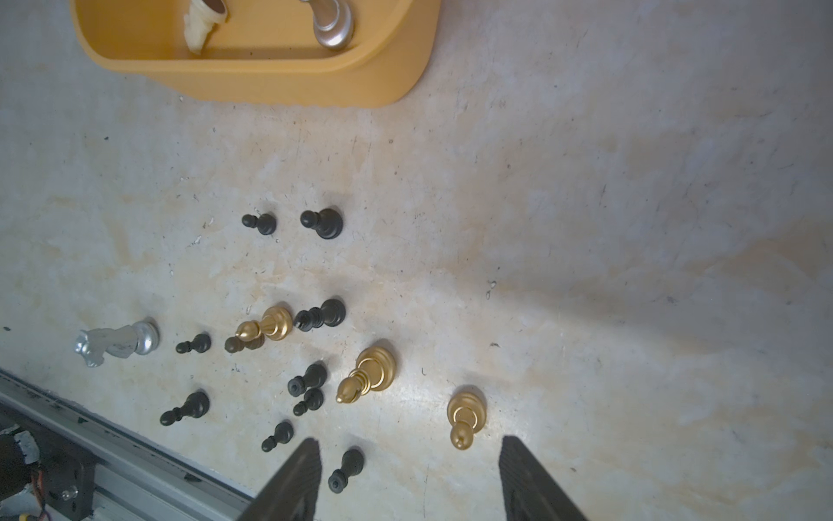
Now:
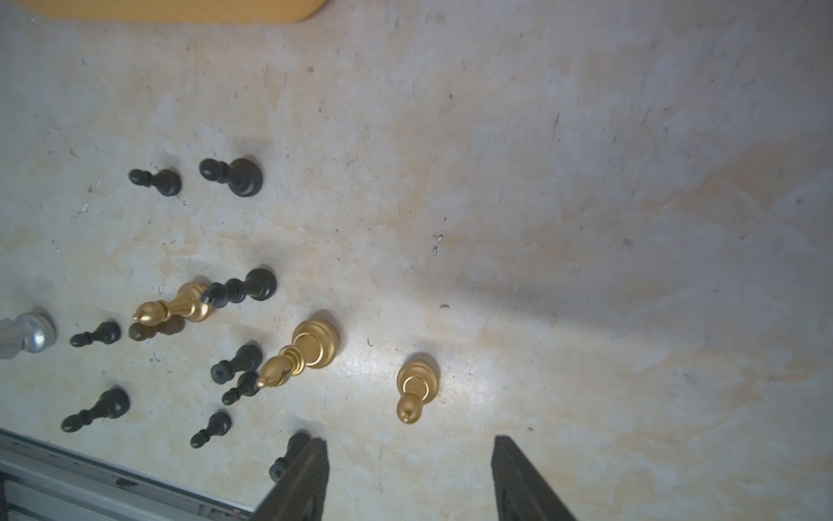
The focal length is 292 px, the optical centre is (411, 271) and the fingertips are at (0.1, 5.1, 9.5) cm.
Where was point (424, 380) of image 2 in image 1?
[473, 411]
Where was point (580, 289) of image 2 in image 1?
[625, 340]
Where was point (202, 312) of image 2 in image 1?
[282, 333]
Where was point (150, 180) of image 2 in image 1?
[256, 223]
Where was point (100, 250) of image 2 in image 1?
[205, 274]
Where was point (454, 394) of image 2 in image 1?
[499, 428]
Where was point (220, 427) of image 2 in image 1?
[284, 436]
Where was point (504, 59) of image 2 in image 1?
[557, 138]
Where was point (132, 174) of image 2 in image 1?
[244, 218]
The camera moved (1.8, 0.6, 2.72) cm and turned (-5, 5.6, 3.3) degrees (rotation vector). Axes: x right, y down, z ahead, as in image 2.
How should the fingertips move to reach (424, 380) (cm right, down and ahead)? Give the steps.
In image 1: (473, 411)
Lens distortion: small
Without the rotation = (473, 411) rotated by (5, -5.6, -3.3) degrees = (449, 376)
Disparity in x = 449 − 424 = 25 px
Pixels from centre = 449 − 411 = 38 px
Depth = (focal length × move right − pixels from centre × move ahead) / disparity = (292 × 1.8 − 38 × 2.72) / 25 = (525.6 − 103.36) / 25 = 422.24 / 25 = 16.9 cm
Right of the camera ≈ 0.8 cm
Down from the camera ≈ 5.9 cm
Offset = (right, down, depth) − fingertips = (0.8, 5.9, 16.9) − (0.1, 5.1, 9.5) = (0.7, 0.8, 7.4) cm
Is that point where the fingertips would close? no
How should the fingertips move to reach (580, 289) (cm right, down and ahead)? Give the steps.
In image 1: (625, 340)
Lens distortion: small, but non-square pixels can throw off triangulation
Estimated depth ≈ 15.9 cm
Right of the camera = (x − centre x) × depth / focal length = (580 − 411) × 15.9 / 292 = 9.2 cm
Down from the camera = (y − centre y) × depth / focal length = (289 − 271) × 15.9 / 292 = 1.0 cm
Offset = (right, down, depth) − fingertips = (9.2, 1.0, 15.9) − (0.1, 5.1, 9.5) = (9.1, -4.1, 6.4) cm
Is that point where the fingertips would close? no
